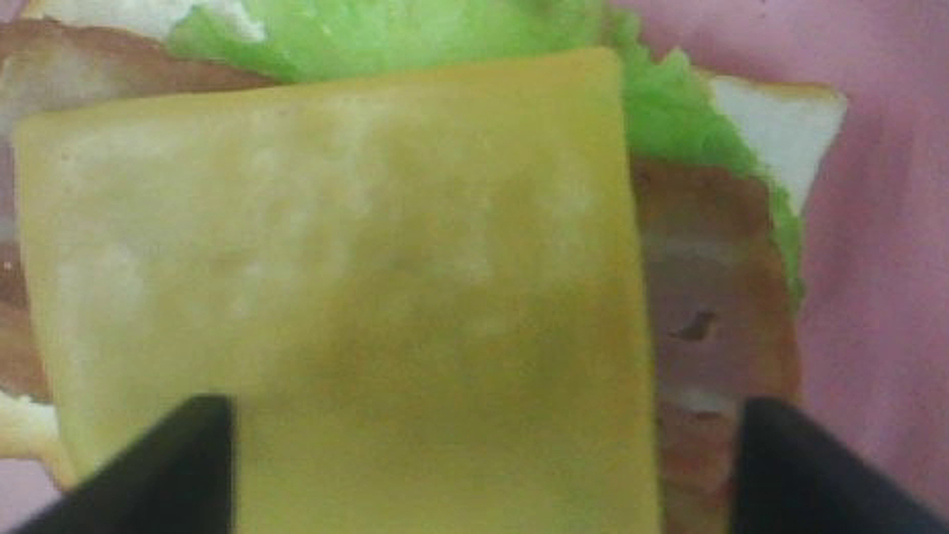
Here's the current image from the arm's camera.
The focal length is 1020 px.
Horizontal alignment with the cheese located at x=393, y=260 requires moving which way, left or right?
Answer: left
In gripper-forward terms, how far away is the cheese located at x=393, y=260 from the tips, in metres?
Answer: 0.019 metres
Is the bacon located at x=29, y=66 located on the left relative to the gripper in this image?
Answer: yes
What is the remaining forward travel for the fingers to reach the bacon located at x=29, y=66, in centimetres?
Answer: 4.4 centimetres
